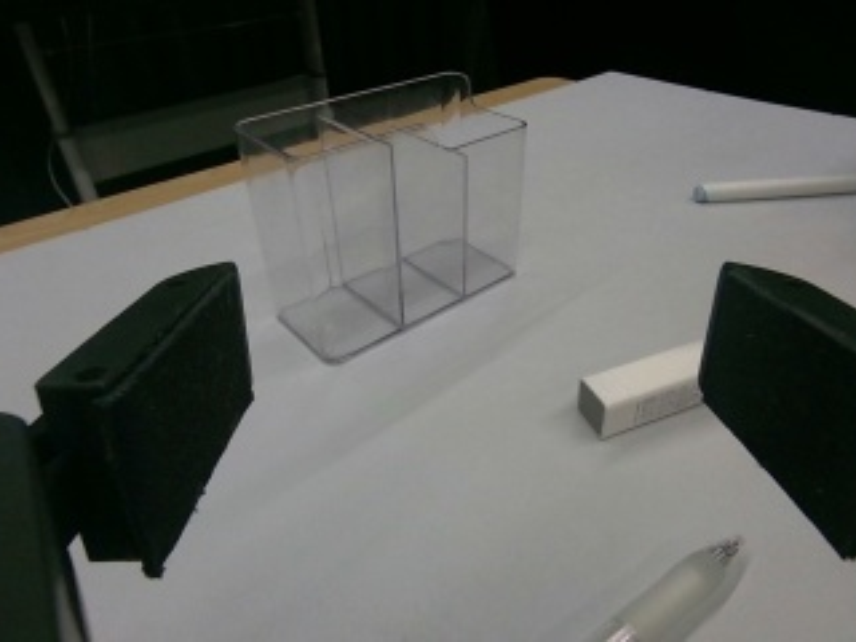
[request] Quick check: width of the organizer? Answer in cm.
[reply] 13.2
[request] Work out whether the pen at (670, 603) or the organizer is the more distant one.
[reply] organizer
